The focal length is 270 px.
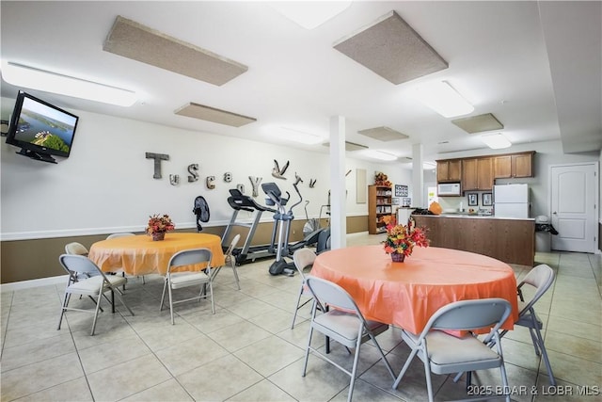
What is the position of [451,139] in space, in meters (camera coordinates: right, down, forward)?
(3.71, -1.51, 6.80)

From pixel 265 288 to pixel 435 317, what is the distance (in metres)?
3.11

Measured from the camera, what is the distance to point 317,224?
6680 millimetres

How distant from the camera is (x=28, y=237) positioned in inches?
164

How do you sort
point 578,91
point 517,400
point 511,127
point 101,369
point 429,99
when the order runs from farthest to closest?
point 511,127, point 429,99, point 578,91, point 101,369, point 517,400

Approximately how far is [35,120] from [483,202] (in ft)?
32.6

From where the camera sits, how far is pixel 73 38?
8.33ft

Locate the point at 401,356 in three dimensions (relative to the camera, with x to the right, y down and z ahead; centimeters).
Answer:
(88, 136, 241)

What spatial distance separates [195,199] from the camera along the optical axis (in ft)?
19.4

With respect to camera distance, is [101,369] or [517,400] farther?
[101,369]

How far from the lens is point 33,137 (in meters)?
3.71

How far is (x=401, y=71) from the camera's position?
119 inches

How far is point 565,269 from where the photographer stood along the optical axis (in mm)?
5172

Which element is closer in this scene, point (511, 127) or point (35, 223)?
point (35, 223)

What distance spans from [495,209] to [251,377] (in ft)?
25.7

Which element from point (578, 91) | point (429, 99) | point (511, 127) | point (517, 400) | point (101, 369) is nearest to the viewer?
point (517, 400)

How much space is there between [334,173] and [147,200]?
11.8ft

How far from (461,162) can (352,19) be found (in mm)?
7425

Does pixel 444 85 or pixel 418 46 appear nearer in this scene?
pixel 418 46

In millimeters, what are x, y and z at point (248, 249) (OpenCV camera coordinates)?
(-1132, 1040, 5961)

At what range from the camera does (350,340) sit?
71.9 inches

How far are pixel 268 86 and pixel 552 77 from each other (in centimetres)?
302

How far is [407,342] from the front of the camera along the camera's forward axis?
179cm
